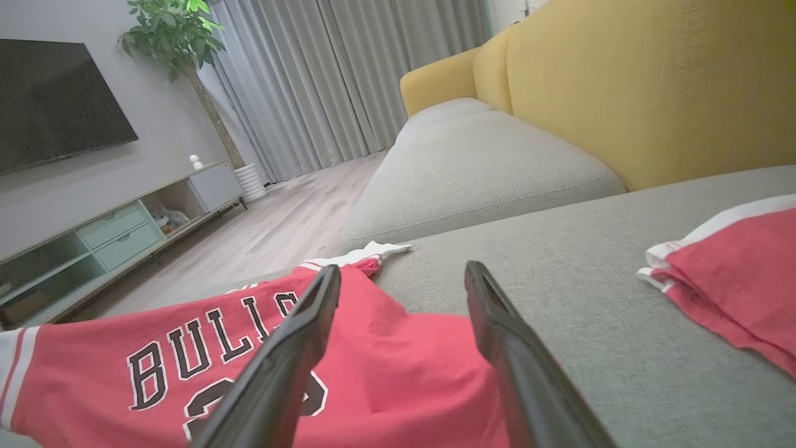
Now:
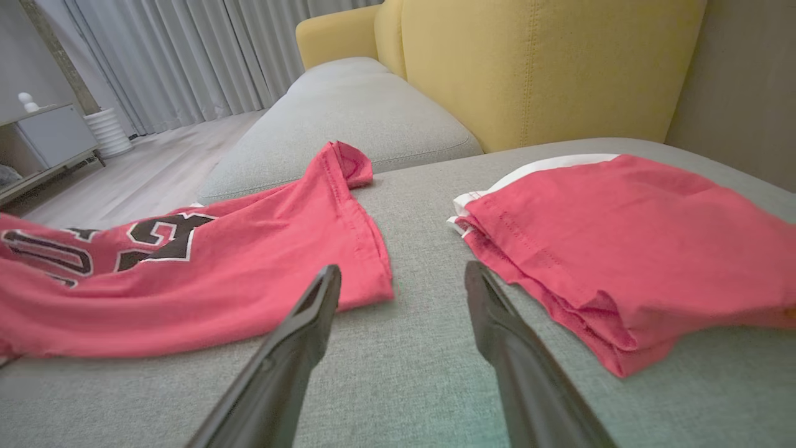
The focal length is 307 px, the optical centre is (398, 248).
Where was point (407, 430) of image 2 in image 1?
out of view
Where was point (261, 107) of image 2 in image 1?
[368, 153]
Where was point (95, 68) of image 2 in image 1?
[242, 132]
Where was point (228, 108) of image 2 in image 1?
[341, 156]
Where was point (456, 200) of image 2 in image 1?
[650, 251]
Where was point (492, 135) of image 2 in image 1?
[636, 168]
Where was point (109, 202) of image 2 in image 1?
[252, 240]
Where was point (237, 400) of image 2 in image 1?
on the gripper
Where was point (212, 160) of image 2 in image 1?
[330, 202]
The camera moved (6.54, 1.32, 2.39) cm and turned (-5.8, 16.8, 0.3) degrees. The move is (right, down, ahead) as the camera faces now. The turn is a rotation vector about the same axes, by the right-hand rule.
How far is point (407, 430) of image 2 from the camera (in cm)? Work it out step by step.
Match in image 1: out of view, so can't triangulate
Depth by eye ≈ 13.2 cm
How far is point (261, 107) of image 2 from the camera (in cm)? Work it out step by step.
Match in image 1: (368, 153)
Lens distortion: small
With the camera's turn undone = (368, 153) rotated by (5.8, -16.8, -0.3) degrees = (268, 109)
Parallax in x = 268 - 261 = 7 px, too small to triangulate
Depth by eye ≈ 324.1 cm
